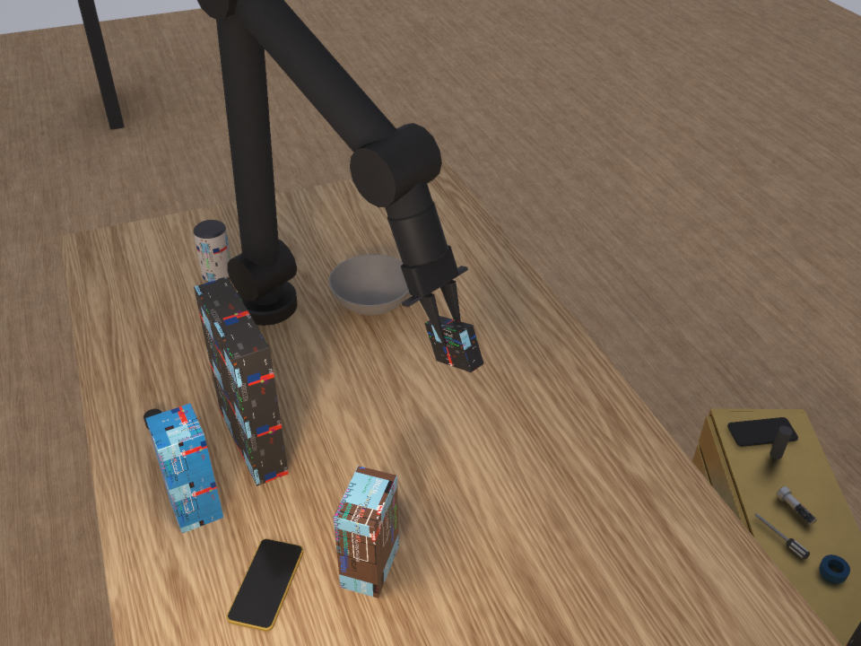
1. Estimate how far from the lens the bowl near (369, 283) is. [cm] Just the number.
183
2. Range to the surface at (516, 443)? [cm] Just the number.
150
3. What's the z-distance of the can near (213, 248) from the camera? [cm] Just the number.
178
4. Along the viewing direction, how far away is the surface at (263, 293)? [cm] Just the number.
169
